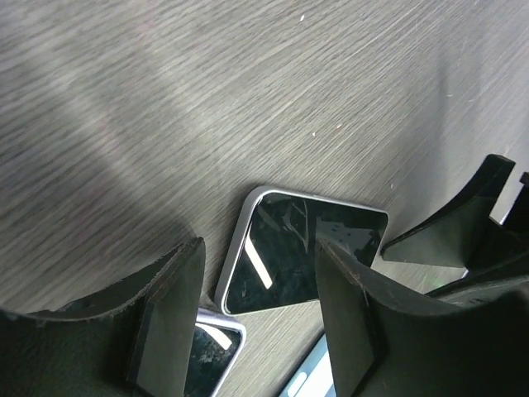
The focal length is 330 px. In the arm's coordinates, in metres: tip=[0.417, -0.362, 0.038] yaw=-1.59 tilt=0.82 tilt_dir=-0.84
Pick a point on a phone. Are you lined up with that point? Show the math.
Phone: at (269, 270)
Going straight down, the gripper lands at: (242, 230)
Gap right in the image ≈ 0.017 m
Gap up in the image ≈ -0.029 m
Image right, in the arm's axes = (cos(yaw), sin(yaw)) = (cos(-1.59), sin(-1.59)) = (-0.019, -1.000)
Image up, in the arm's axes = (-sin(yaw), cos(yaw)) = (1.000, -0.019)
Move = gap right * image right + gap up * image up = 0.017 * (-0.019, -1.000) + (-0.029) * (1.000, -0.019) = (-0.029, -0.016) m
Target = tip + move = (0.417, -0.362) + (-0.029, -0.016) = (0.388, -0.378) m
Length of the move = sqrt((-0.029)^2 + (-0.016)^2) = 0.033 m
Lined up (within 0.02 m)? 0.033 >= 0.02, so no
